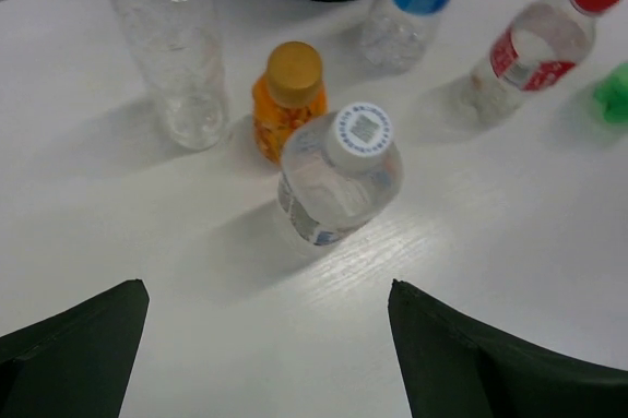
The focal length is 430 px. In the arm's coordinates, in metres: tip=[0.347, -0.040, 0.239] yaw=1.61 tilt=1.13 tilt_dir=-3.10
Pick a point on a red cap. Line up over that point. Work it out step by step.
Red cap: at (590, 0)
Going straight down, the gripper lands at: (274, 326)
Error right in the picture ≈ 0.211 m
Error up in the picture ≈ 0.202 m
Picture right, in the arm's axes = (cos(yaw), sin(yaw)) = (cos(1.61), sin(1.61)) = (-0.039, 0.999)
Picture up, in the arm's axes = (-sin(yaw), cos(yaw)) = (-0.999, -0.039)
Move = error right × picture right + error up × picture up = 0.211 × (-0.039, 0.999) + 0.202 × (-0.999, -0.039) = (-0.210, 0.203) m
Target = tip + move = (0.347, -0.040) + (-0.210, 0.203) = (0.137, 0.163) m
Length of the move = √((-0.210)² + 0.203²) = 0.292 m
Lined up to begin with (within 0.02 m)? 0.292 ≥ 0.02, so no
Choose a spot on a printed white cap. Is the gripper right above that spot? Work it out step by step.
Printed white cap: at (359, 134)
Going straight down, the gripper lands at: (274, 326)
Error right in the picture ≈ 0.044 m
Error up in the picture ≈ 0.080 m
Picture right, in the arm's axes = (cos(yaw), sin(yaw)) = (cos(1.61), sin(1.61)) = (-0.039, 0.999)
Picture up, in the arm's axes = (-sin(yaw), cos(yaw)) = (-0.999, -0.039)
Move = error right × picture right + error up × picture up = 0.044 × (-0.039, 0.999) + 0.080 × (-0.999, -0.039) = (-0.082, 0.041) m
Target = tip + move = (0.347, -0.040) + (-0.082, 0.041) = (0.265, 0.001) m
Length of the move = √((-0.082)² + 0.041²) = 0.092 m
Lined up (within 0.02 m)? 0.092 ≥ 0.02, so no
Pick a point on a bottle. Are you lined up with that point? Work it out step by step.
Bottle: at (167, 19)
Going straight down, the gripper lands at: (274, 326)
Error right in the picture ≈ -0.059 m
Error up in the picture ≈ 0.167 m
Picture right, in the arm's axes = (cos(yaw), sin(yaw)) = (cos(1.61), sin(1.61)) = (-0.039, 0.999)
Picture up, in the arm's axes = (-sin(yaw), cos(yaw)) = (-0.999, -0.039)
Move = error right × picture right + error up × picture up = -0.059 × (-0.039, 0.999) + 0.167 × (-0.999, -0.039) = (-0.165, -0.065) m
Target = tip + move = (0.347, -0.040) + (-0.165, -0.065) = (0.182, -0.105) m
Length of the move = √((-0.165)² + (-0.065)²) = 0.177 m
Lined up (within 0.02 m)? 0.177 ≥ 0.02, so no
